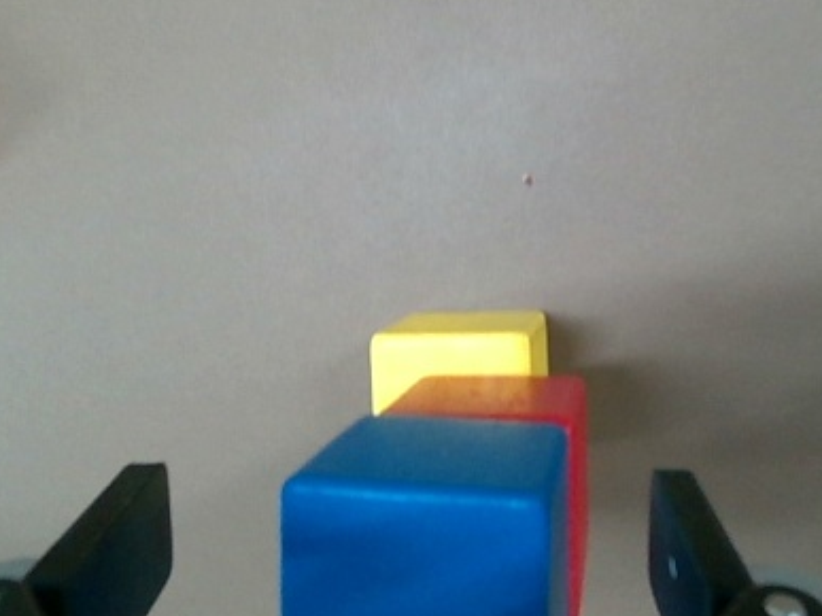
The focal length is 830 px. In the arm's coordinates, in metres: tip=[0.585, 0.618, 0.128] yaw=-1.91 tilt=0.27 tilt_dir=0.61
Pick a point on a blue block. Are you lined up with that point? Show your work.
Blue block: at (421, 523)
Going straight down, the gripper lands at: (418, 491)
Gap right in the picture ≈ 0.004 m
Gap up in the picture ≈ -0.002 m
Picture right, in the arm's axes = (cos(yaw), sin(yaw)) = (cos(-1.91), sin(-1.91)) = (-0.333, -0.943)
Picture up, in the arm's axes = (-sin(yaw), cos(yaw)) = (0.943, -0.333)
Move = gap right × picture right + gap up × picture up = 0.004 × (-0.333, -0.943) + (-0.002) × (0.943, -0.333) = (-0.003, -0.003) m
Goal = tip + move = (0.585, 0.618) + (-0.003, -0.003) = (0.582, 0.615) m
Length of the move = √((-0.003)² + (-0.003)²) = 0.004 m
Lined up (within 0.02 m)? 0.004 < 0.02, so yes
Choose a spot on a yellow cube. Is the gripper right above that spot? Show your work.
Yellow cube: at (502, 343)
Going straight down, the gripper lands at: (418, 491)
Gap right in the picture ≈ 0.001 m
Gap up in the picture ≈ 0.017 m
Picture right, in the arm's axes = (cos(yaw), sin(yaw)) = (cos(-1.91), sin(-1.91)) = (-0.333, -0.943)
Picture up, in the arm's axes = (-sin(yaw), cos(yaw)) = (0.943, -0.333)
Move = gap right × picture right + gap up × picture up = 0.001 × (-0.333, -0.943) + 0.017 × (0.943, -0.333) = (0.016, -0.007) m
Goal = tip + move = (0.585, 0.618) + (0.016, -0.007) = (0.601, 0.611) m
Length of the move = √(0.016² + (-0.007)²) = 0.017 m
Lined up (within 0.02 m)? 0.017 < 0.02, so yes
